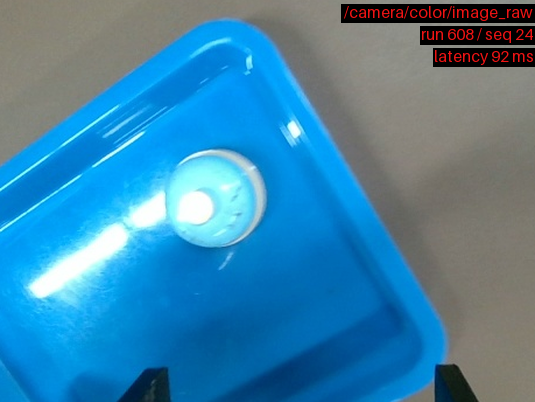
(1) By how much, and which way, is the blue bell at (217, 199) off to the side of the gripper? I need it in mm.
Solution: 56 millimeters to the left
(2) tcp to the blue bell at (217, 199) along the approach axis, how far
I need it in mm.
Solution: 113 millimeters
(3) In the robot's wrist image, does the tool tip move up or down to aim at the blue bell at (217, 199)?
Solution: Up
